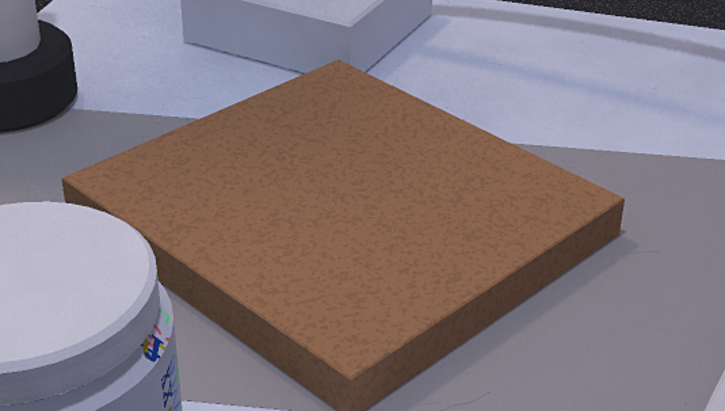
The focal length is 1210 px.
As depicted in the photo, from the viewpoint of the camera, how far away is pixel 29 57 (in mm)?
650

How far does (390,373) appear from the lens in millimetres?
481

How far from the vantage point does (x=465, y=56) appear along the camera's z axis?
28.99 inches

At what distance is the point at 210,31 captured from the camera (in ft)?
2.395

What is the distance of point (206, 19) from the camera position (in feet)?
2.384

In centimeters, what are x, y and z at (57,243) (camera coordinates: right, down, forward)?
(-9.0, 1.1, 36.0)

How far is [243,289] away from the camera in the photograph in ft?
1.660

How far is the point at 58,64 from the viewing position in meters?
0.653

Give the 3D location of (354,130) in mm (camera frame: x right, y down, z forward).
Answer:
(-4, -38, 615)

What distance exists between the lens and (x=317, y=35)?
2.274ft
